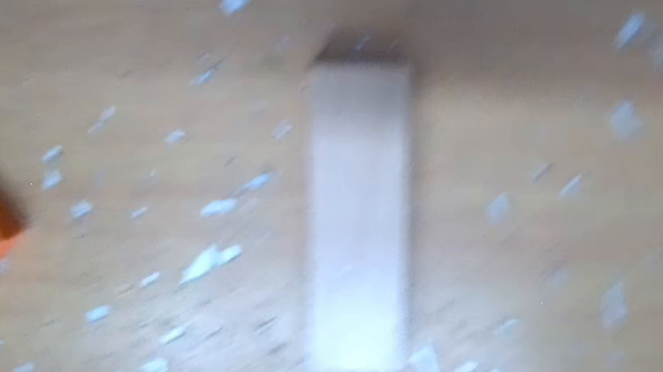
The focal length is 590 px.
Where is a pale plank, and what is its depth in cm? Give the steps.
Pixel: (360, 205)
Endpoints: (306, 202), (413, 204)
Size in the image = sqrt((413 - 306)^2 + (204 - 202)^2) = 107 px
Physical size: about 3.3 cm
Depth = focal length * physical size / size in the image = 590 * 3.3 / 107 = 18.2 cm
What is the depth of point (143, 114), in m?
0.192
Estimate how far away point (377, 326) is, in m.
0.186
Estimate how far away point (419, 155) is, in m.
0.185
